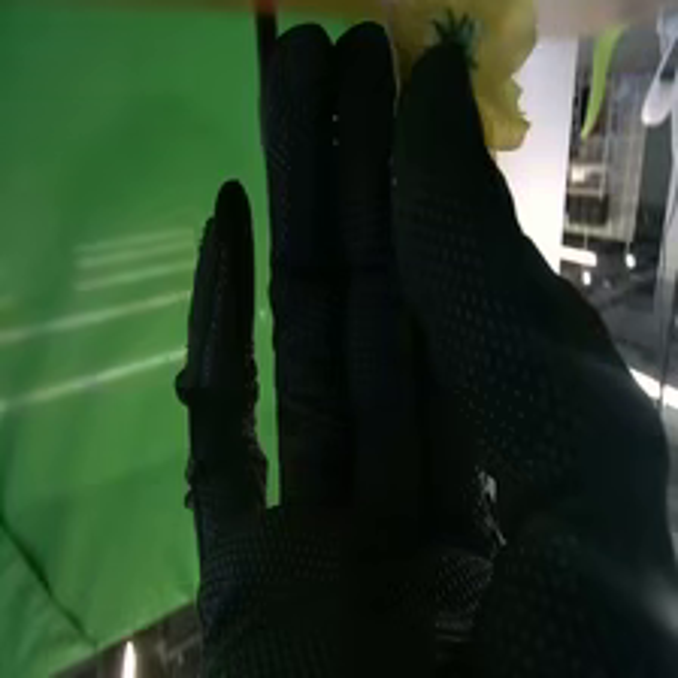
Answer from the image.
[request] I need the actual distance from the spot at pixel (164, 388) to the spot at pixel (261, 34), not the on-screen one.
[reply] roughly 100.4 cm
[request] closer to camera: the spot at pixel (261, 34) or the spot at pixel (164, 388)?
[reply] the spot at pixel (261, 34)
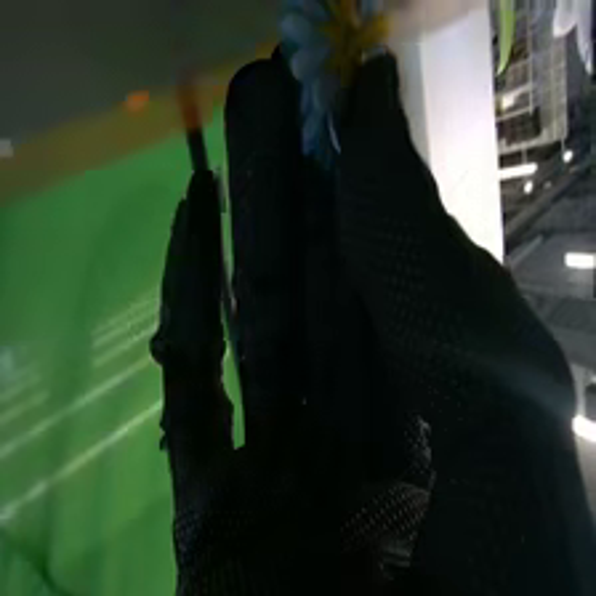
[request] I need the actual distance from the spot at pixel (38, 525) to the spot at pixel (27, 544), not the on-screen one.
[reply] roughly 4.1 cm
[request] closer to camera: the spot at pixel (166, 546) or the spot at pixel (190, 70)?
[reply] the spot at pixel (190, 70)
